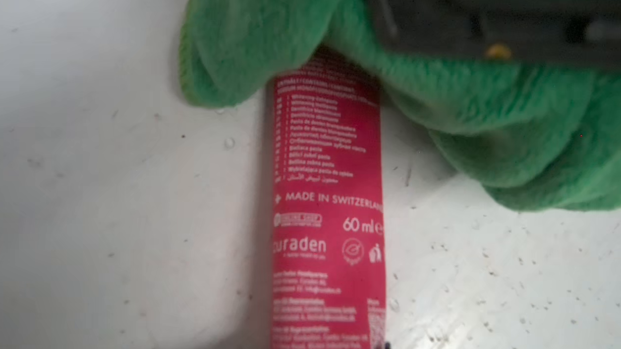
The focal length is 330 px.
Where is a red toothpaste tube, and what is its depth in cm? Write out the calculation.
Position in the image: (325, 193)
Edge pixels: (272, 264), (385, 264)
Size in pixels = 385 - 272 = 113 px
Actual size ≈ 3.2 cm
Depth = focal length * actual size / size in pixels = 330 * 3.2 / 113 = 9.3 cm
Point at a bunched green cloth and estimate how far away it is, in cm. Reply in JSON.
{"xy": [515, 117], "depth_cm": 6.2}
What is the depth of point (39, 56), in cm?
10.4
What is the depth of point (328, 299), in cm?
8.5
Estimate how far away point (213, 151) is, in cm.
10.9
